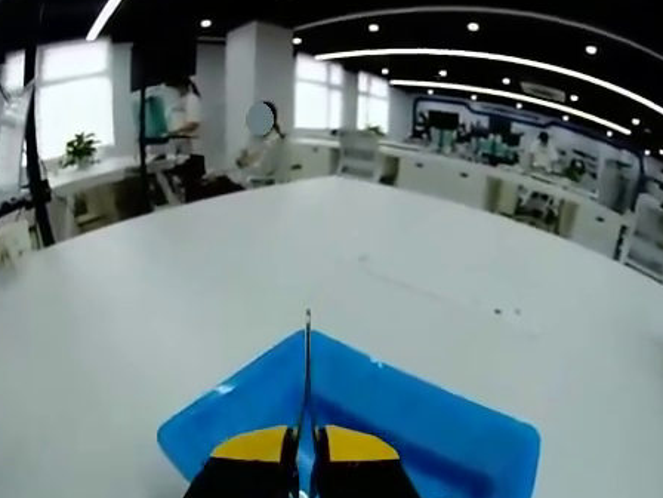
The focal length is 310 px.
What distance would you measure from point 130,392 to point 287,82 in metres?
4.50

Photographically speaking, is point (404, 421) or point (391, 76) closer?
point (404, 421)

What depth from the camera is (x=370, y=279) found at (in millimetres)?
391

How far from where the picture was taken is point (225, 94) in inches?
161.32

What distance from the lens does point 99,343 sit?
0.23 m

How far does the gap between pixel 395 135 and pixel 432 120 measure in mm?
1196

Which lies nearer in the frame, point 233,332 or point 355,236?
point 233,332

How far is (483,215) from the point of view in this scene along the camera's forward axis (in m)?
0.78

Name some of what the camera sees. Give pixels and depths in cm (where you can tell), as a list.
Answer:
- tweezers (307, 368)
- container (432, 435): 15.9 cm

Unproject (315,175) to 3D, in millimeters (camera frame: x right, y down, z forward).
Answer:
(-153, -763, 3200)

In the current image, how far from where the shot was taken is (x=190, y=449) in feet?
0.38

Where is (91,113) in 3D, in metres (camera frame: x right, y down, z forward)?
(-2.954, -1.825, 2.826)

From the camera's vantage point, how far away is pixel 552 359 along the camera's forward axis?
0.831 feet

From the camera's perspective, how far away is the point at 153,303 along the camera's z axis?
30.1 cm

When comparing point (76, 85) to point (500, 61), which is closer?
point (76, 85)

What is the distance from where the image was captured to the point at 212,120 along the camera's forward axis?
4.07 meters

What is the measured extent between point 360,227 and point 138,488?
521 mm

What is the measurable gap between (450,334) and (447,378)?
0.07 metres
